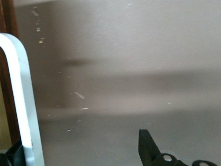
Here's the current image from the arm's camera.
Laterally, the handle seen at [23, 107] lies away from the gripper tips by 4 centimetres left.
